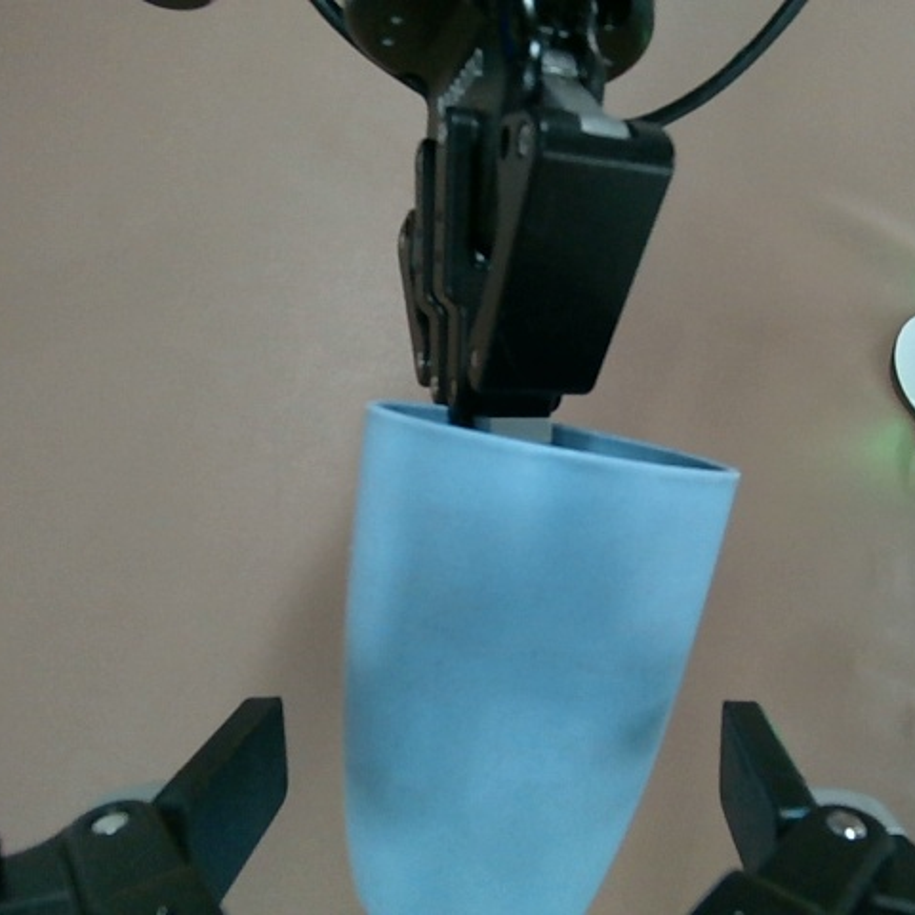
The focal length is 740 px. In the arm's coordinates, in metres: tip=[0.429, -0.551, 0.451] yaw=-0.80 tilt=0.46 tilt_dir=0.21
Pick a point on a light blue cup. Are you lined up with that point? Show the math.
Light blue cup: at (528, 580)
Where the gripper would land: (502, 744)
Error right in the picture: about -0.003 m
Error up in the picture: about 0.032 m
Picture right, in the arm's axes = (cos(yaw), sin(yaw)) = (cos(-0.80), sin(-0.80)) = (0.697, -0.717)
Picture up, in the arm's axes = (-sin(yaw), cos(yaw)) = (0.717, 0.697)
Move = error right * picture right + error up * picture up = -0.003 * (0.697, -0.717) + 0.032 * (0.717, 0.697) = (0.021, 0.024) m
Target = tip + move = (0.429, -0.551) + (0.021, 0.024) = (0.450, -0.527) m
Length of the move = sqrt(0.021^2 + 0.024^2) = 0.032 m
Lined up (within 0.02 m)? 0.032 >= 0.02, so no
